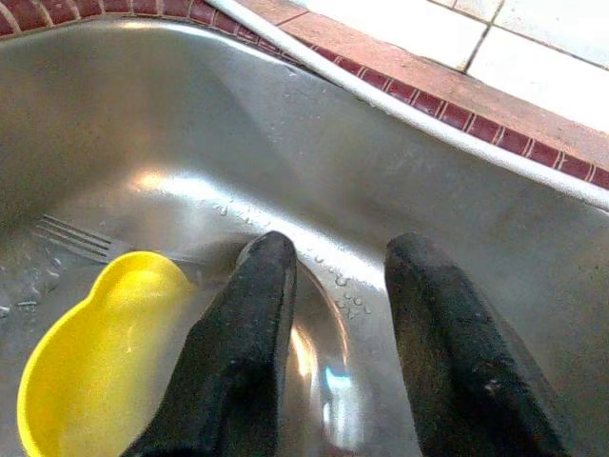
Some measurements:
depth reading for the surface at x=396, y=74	0.26 meters.
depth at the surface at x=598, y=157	0.25 meters.
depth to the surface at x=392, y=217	0.29 meters.
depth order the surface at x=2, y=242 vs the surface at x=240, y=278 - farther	The surface at x=2, y=242.
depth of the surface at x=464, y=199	0.25 meters.
